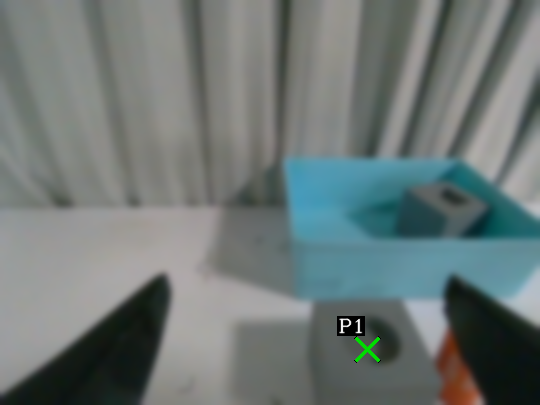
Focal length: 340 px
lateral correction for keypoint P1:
7.9cm to the right
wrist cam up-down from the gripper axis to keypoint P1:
19.1cm down
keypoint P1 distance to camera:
30.0cm
